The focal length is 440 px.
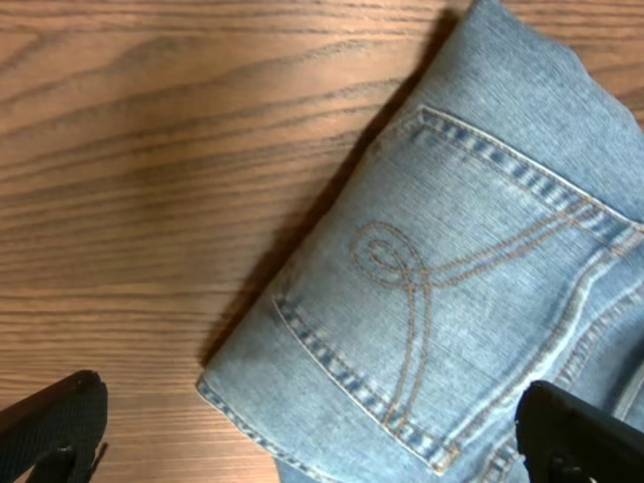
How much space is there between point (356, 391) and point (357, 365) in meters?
0.013

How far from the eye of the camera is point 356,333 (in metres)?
0.193

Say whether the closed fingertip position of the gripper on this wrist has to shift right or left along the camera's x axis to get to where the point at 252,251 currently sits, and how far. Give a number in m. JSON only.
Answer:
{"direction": "left", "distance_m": 0.034}

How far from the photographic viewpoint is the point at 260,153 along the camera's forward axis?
0.209 metres

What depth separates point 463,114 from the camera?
17.2 cm

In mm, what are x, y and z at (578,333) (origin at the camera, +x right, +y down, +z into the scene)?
(122, 44, 208)

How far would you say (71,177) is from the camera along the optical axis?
0.666 feet

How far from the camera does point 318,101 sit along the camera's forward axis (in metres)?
0.203

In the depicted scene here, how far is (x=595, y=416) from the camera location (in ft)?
0.246

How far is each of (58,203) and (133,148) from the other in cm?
4.7

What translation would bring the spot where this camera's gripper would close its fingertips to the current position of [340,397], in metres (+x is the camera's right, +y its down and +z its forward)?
(0.011, 0.038, 0.105)

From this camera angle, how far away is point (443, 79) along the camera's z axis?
17.7cm

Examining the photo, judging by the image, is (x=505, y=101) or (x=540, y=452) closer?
(x=540, y=452)

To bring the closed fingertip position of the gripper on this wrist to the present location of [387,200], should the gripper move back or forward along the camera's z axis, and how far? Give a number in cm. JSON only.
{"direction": "forward", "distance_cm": 8.6}

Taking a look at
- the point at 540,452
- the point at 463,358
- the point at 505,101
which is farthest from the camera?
the point at 463,358

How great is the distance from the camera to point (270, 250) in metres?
0.227

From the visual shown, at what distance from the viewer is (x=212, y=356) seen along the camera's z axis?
24.8 cm

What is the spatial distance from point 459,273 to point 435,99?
72 mm

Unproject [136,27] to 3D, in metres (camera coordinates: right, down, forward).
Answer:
(-0.079, -0.091, 0.183)

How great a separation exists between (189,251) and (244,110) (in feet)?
0.251

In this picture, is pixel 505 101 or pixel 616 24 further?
pixel 616 24

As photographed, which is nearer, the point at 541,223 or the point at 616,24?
the point at 541,223

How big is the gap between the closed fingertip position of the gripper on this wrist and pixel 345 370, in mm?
106

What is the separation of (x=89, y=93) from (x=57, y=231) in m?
0.070

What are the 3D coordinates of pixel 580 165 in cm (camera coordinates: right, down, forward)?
(10.3, -3.0, 17.4)

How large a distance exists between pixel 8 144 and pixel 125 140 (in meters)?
0.052

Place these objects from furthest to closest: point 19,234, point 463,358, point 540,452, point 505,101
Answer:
point 19,234 > point 463,358 > point 505,101 > point 540,452
